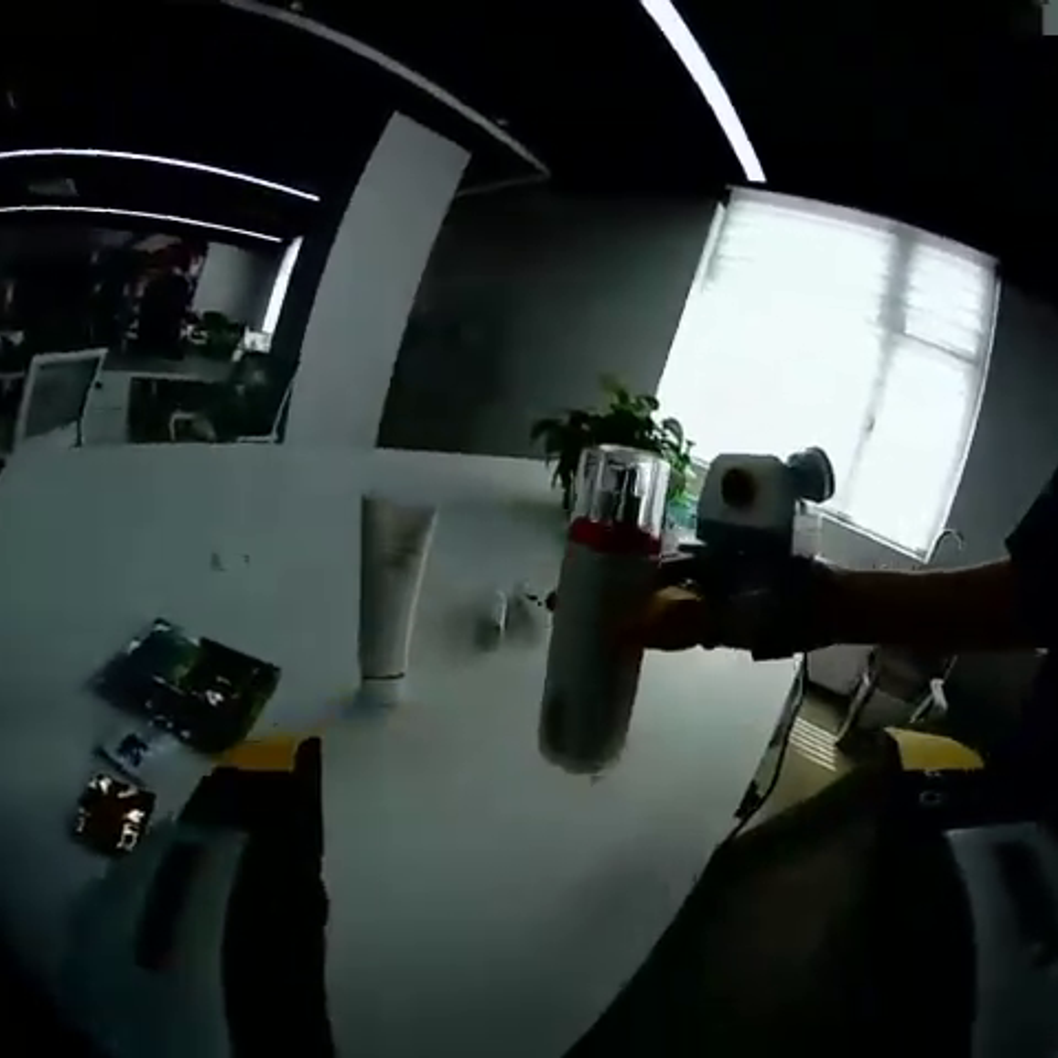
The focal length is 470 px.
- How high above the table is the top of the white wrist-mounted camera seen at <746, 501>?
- 29.2 cm
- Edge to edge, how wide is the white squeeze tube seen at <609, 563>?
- 3.5 cm
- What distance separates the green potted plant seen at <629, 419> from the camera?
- 112.6 cm
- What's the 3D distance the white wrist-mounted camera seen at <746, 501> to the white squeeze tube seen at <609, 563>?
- 11.6 cm
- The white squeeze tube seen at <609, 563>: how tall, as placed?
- 26.2 cm
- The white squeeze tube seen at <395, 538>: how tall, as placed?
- 17.1 cm
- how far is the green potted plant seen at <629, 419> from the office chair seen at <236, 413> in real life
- 184.4 cm
